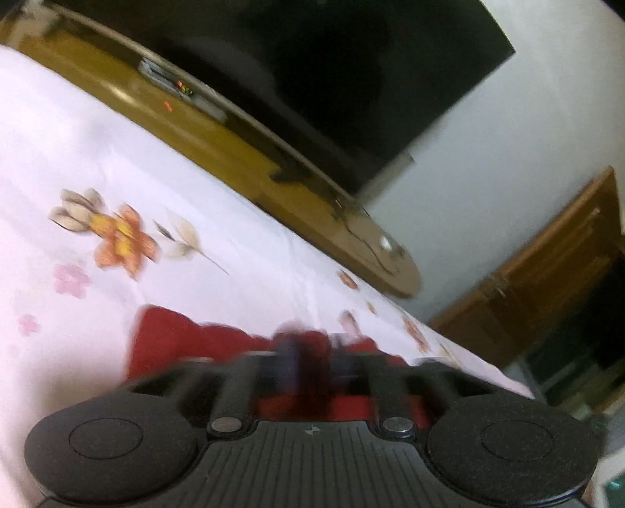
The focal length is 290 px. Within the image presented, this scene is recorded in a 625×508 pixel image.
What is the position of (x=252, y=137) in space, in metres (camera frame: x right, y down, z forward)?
(-0.149, -0.330, 0.654)

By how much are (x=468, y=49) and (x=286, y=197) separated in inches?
23.87

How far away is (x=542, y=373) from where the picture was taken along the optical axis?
8.270 ft

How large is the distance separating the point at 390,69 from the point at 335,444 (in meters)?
0.72

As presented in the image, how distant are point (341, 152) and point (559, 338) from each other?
11.743 ft

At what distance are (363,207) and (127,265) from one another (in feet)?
3.32

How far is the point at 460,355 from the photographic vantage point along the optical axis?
532 millimetres

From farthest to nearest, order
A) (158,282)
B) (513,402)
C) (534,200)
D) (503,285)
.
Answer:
1. (503,285)
2. (534,200)
3. (158,282)
4. (513,402)

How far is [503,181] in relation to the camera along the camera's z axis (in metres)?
1.04

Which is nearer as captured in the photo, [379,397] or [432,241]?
[379,397]

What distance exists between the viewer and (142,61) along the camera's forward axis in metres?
0.46

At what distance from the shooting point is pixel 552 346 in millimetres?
2549

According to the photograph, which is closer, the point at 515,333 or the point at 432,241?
the point at 432,241

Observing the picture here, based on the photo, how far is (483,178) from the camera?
1.03m

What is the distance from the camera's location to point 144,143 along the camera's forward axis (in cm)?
20.2

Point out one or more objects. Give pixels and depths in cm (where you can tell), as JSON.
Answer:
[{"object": "white flowered bed sheet", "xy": [59, 149]}, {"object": "long wooden TV bench", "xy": [219, 156], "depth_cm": 53.8}, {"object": "wooden door", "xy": [547, 281], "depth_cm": 126.8}, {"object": "small red garment", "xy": [168, 344], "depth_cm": 12.4}]

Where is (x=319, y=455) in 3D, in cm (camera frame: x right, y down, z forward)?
(0.1, 3.8, 5.2)

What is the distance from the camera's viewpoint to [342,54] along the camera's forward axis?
51.9 centimetres
